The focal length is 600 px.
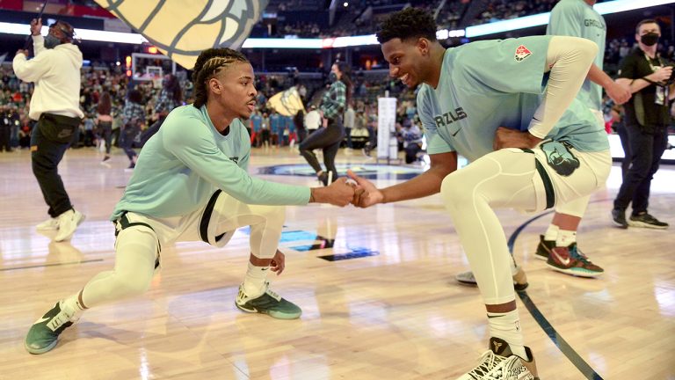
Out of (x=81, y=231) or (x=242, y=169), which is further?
(x=81, y=231)

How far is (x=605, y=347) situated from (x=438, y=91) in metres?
1.23

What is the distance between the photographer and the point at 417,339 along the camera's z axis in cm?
251

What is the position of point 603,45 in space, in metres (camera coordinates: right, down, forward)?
(1.84, -1.00, 4.14)

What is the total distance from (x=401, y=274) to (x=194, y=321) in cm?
138

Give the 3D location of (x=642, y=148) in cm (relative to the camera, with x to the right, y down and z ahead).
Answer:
(256, -35, 503)

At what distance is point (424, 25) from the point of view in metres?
2.34

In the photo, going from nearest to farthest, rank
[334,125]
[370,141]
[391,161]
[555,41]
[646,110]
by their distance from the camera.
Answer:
[555,41] < [646,110] < [334,125] < [391,161] < [370,141]

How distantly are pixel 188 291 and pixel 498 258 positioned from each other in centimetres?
184

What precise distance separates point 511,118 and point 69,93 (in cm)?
383

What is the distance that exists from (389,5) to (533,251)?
108 feet

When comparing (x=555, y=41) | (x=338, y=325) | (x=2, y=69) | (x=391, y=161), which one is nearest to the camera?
(x=555, y=41)

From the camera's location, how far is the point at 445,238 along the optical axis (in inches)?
187

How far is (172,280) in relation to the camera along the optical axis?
3.46m

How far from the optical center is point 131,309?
9.53 ft

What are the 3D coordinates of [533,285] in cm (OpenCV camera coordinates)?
(111, 54, 338)

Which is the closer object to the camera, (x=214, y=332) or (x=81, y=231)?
(x=214, y=332)

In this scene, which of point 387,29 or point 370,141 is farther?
point 370,141

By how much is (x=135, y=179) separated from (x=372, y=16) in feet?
115

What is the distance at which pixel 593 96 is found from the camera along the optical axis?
12.8ft

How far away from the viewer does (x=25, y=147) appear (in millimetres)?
17859

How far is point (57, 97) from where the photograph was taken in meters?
4.80

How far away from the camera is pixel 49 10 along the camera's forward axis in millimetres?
29344
